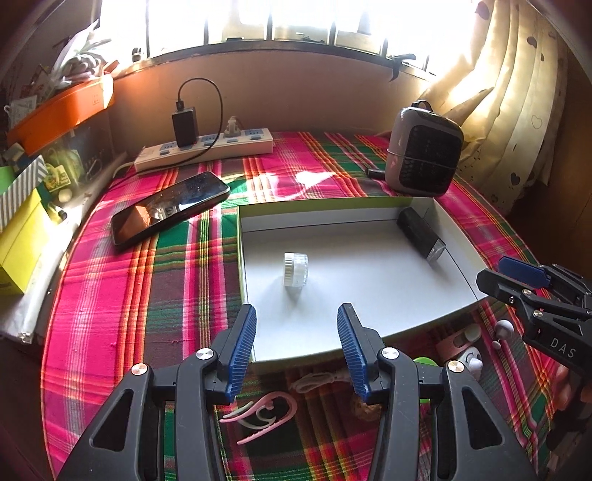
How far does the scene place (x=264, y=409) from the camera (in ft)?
0.392

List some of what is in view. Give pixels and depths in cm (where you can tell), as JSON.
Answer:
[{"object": "shallow white tray", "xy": [370, 293], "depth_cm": 19.4}, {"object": "small clear jar", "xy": [296, 269]}, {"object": "phone", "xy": [168, 207], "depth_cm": 24.1}, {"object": "pink hair clip", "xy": [262, 411], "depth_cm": 11.8}]

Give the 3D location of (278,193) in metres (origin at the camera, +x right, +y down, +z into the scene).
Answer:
(-0.022, -0.075, 0.285)

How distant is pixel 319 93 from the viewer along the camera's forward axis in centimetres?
43.2

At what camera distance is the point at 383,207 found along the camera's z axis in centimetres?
24.5

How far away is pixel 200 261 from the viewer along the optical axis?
20.6 cm

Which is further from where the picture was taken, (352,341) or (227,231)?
(227,231)

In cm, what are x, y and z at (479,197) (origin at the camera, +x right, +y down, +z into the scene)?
(39.6, -11.6, 36.4)

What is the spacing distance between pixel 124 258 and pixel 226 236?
122 millimetres

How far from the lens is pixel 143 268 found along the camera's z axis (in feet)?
0.636

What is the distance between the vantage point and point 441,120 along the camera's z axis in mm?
228

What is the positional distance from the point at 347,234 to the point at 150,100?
514 mm

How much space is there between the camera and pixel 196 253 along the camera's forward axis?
0.695 feet

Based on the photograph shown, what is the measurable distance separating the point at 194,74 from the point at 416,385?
575 mm

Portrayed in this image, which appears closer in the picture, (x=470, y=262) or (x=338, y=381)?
(x=338, y=381)

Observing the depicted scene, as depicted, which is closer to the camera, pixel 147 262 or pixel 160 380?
pixel 160 380

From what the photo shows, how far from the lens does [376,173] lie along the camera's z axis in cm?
33.8

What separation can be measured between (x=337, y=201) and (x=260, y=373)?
174 mm
